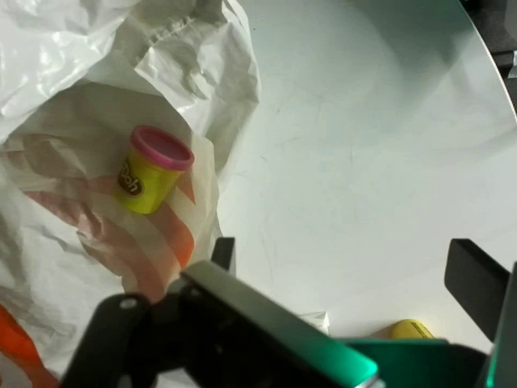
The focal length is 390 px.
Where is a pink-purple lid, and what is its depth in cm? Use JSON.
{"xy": [156, 144], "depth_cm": 32.0}
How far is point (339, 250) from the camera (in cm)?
38.2
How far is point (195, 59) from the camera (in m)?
0.237
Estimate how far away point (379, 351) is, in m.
0.092
